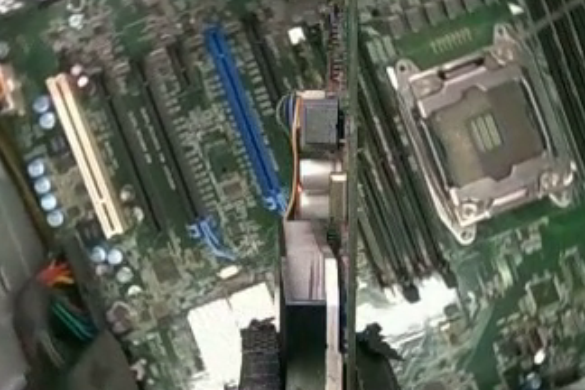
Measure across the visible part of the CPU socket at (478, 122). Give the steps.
Real size ≈ 8.4 cm
Opposite edges: (453, 60), (513, 209)
Size in pixels = √((513 - 453)² + (209 - 60)²) = 161 px
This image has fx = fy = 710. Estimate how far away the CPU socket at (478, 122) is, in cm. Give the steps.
Depth = focal length · real size / size in pixels = 710 · 8.4 / 161 = 37.0 cm
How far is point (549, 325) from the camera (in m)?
0.38
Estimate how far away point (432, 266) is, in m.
0.37
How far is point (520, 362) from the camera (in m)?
0.38
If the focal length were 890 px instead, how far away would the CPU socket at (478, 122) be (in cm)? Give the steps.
Depth = focal length · real size / size in pixels = 890 · 8.4 / 161 = 46.4 cm
